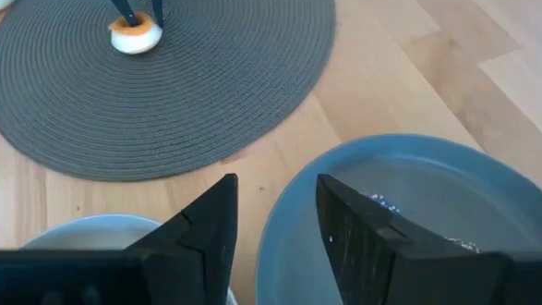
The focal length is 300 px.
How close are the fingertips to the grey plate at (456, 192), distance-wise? About 0.160 m
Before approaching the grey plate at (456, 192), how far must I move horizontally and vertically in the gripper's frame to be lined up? 0.128 m right, 0.051 m down
